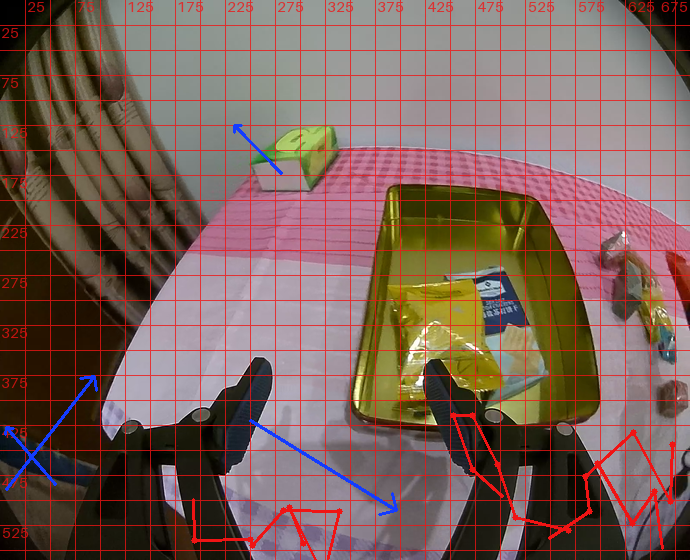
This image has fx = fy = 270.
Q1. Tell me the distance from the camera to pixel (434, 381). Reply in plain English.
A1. I'd estimate 0.097 m.

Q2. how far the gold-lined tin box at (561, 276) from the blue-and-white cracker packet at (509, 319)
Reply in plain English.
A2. My estimate is 0.073 m.

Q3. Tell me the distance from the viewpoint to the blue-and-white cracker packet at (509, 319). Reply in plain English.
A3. Looks like 0.186 m.

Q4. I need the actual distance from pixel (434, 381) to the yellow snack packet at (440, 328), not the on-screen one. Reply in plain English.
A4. Straight line: 0.080 m.

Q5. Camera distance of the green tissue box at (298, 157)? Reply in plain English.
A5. Depth: 0.335 m.

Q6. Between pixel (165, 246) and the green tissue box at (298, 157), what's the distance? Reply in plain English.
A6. It comes to 0.587 m.

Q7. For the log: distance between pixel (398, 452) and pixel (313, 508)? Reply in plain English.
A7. Around 0.076 m.

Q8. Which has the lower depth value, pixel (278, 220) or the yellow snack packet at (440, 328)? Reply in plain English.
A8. The yellow snack packet at (440, 328) is closest.

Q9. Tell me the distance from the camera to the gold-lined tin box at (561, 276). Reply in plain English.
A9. It's roughly 0.182 m from the lens.

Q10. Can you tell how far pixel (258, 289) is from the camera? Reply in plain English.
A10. Roughly 0.277 m.

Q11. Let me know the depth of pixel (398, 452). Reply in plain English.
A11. Close to 0.161 m.

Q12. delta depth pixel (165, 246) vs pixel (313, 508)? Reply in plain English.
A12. Something like 0.524 m.

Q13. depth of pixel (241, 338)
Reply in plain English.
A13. Estimated at 0.242 m.

